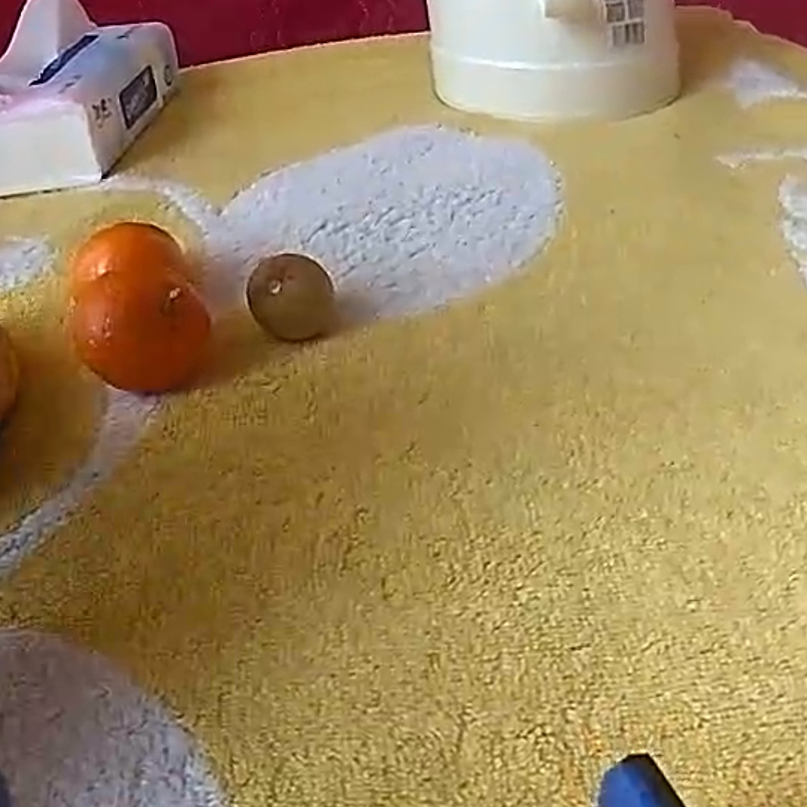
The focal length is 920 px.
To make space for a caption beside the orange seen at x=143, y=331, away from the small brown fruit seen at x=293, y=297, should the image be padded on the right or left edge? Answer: Left.
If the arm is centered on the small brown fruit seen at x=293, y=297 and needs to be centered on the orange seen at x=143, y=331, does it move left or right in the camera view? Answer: Left.
